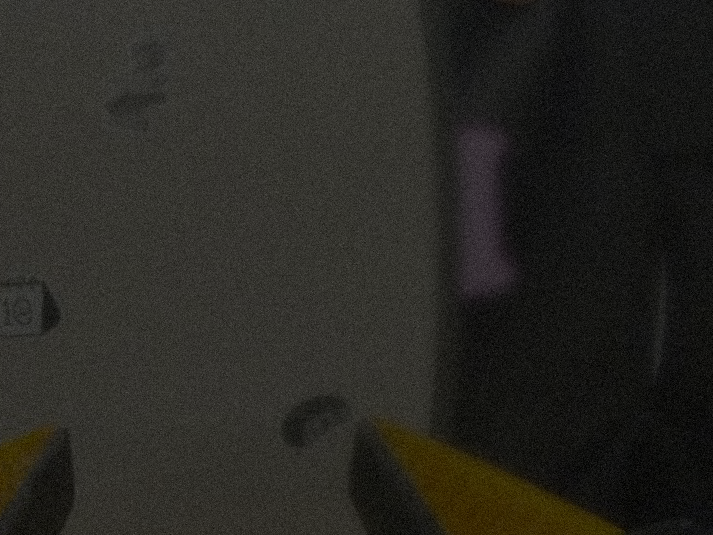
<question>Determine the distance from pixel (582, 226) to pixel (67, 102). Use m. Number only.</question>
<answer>1.005</answer>
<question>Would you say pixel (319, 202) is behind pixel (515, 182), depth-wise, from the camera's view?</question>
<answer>No.</answer>
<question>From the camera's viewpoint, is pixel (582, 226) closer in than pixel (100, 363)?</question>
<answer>No.</answer>
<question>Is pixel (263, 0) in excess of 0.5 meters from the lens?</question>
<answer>No.</answer>
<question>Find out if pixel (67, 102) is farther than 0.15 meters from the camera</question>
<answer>Yes.</answer>
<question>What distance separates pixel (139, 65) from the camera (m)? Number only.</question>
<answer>0.308</answer>
